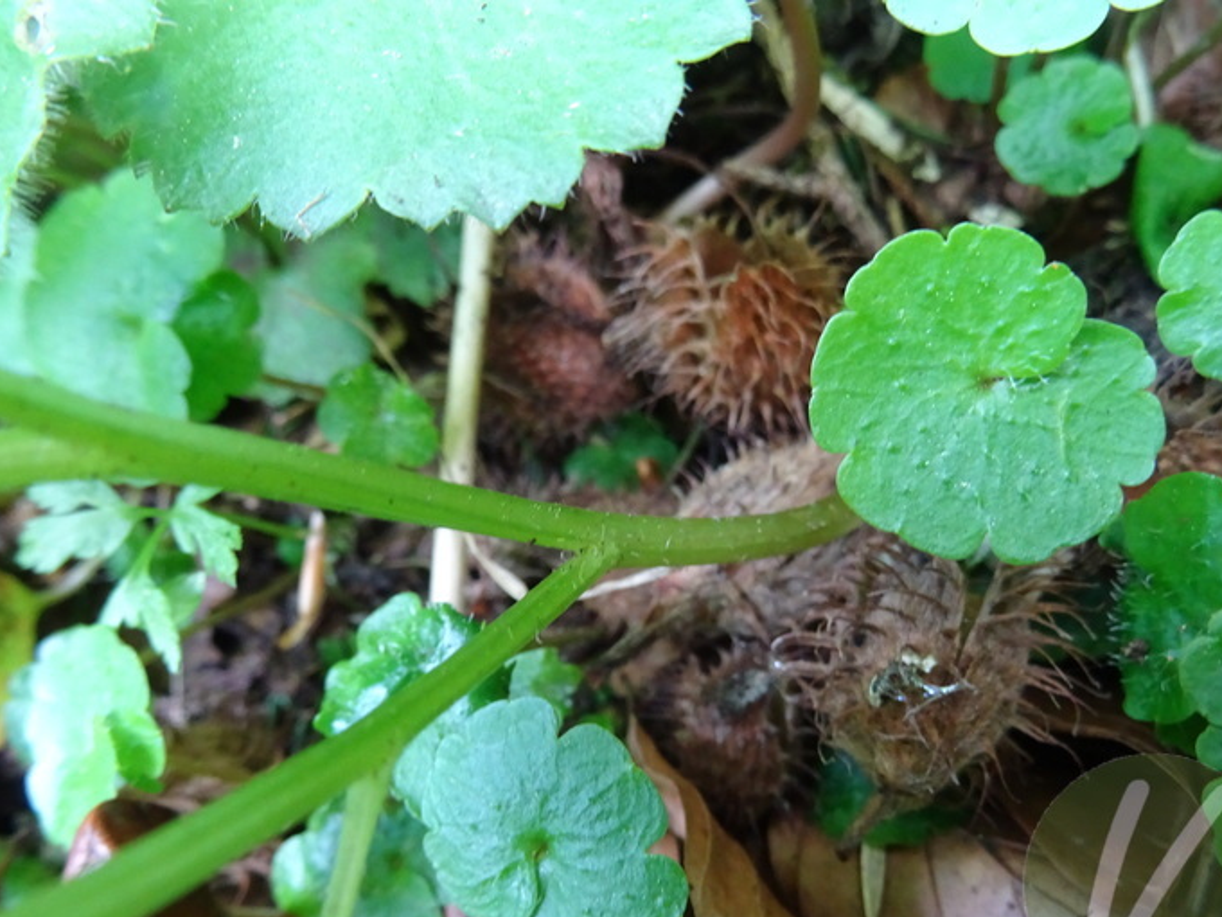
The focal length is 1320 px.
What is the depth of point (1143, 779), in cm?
9.7
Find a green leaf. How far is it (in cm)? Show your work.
Pixel: (980, 398)
Endpoints: (847, 301), (1120, 498)
Size in the image = √((1120 - 847)² + (498 - 301)²) = 337 px
Real size ≈ 2.2 cm
Distance = focal length · real size / size in the image = 1320 · 2.2 / 337 = 8.6 cm
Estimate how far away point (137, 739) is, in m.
0.113
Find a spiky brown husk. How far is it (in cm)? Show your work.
Pixel: (922, 666)
Endpoints: (811, 709), (1052, 608)
Size in the image = √((1052 - 811)² + (709 - 608)²) = 261 px
Real size ≈ 1.9 cm
Distance = focal length · real size / size in the image = 1320 · 1.9 / 261 = 9.6 cm
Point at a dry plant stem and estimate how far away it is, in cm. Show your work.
Pixel: (464, 407)
Endpoints: (446, 601), (478, 223)
Size in the image = √((478 - 446)² + (601 - 223)²) = 379 px
Real size ≈ 3.7 cm
Distance = focal length · real size / size in the image = 1320 · 3.7 / 379 = 12.9 cm
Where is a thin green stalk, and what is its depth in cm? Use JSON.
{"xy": [340, 907], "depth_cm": 8.7}
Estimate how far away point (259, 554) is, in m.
0.141
